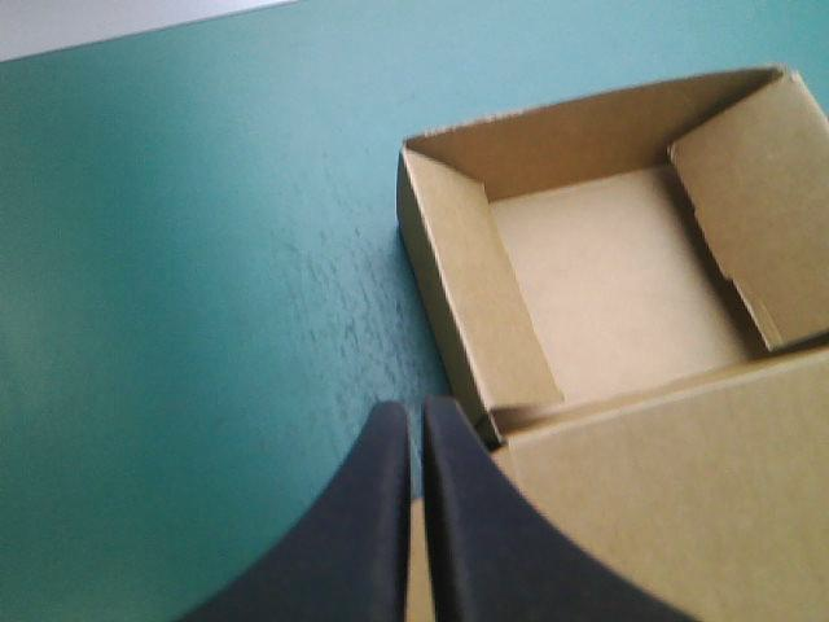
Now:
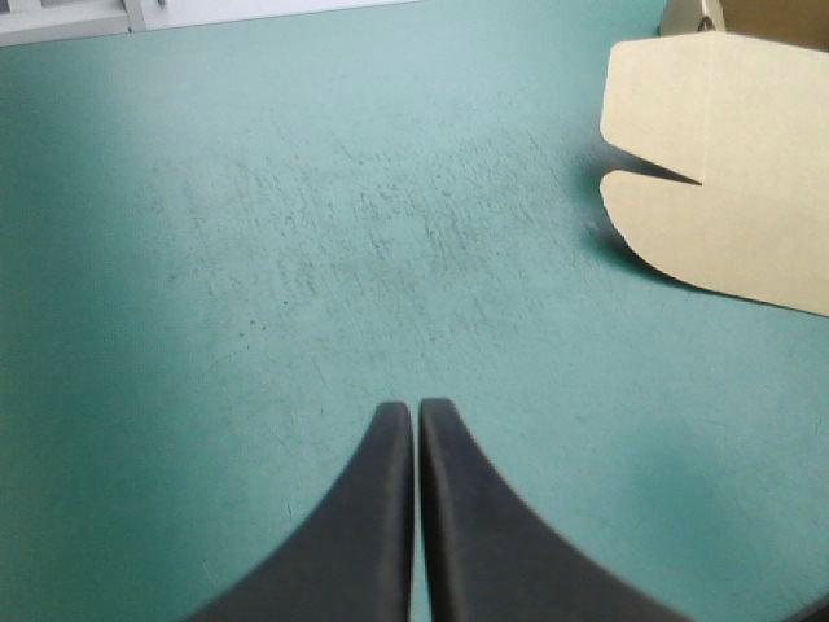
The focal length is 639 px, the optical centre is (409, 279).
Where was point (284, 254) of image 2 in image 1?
[345, 388]
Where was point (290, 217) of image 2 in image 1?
[352, 328]
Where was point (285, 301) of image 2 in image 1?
hidden
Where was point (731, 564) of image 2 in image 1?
out of view
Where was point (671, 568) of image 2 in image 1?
out of view
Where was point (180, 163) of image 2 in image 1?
[219, 247]
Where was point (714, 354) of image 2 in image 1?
out of view
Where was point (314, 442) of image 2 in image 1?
out of view
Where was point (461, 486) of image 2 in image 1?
on the gripper
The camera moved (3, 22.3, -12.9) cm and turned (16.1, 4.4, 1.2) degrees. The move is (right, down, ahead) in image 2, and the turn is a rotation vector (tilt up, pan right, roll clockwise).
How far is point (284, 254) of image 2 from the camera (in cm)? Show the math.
Match in image 1: (345, 388)
Lens distortion: small
Corrected for the turn = (345, 388) rotated by (-16.1, -4.4, -1.2) degrees = (291, 592)
Disparity in y = 592 - 254 = 338 px
Pixels from centre = 592 - 279 = 313 px
Depth = (focal length * move down - pixels from centre * move ahead) / disparity = (639 * 22.3 - 313 * (-12.9)) / 338 = (14249.7 - (-4037.7)) / 338 = 18287.4 / 338 = 54.1 cm
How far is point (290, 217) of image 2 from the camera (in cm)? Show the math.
Match in image 1: (352, 328)
Lens distortion: small
Corrected for the turn = (352, 328) rotated by (-16.1, -4.4, -1.2) degrees = (300, 521)
Disparity in y = 521 - 217 = 304 px
Pixels from centre = 521 - 279 = 242 px
Depth = (focal length * move down - pixels from centre * move ahead) / disparity = (639 * 22.3 - 242 * (-12.9)) / 304 = (14249.7 - (-3121.8)) / 304 = 17371.5 / 304 = 57.1 cm
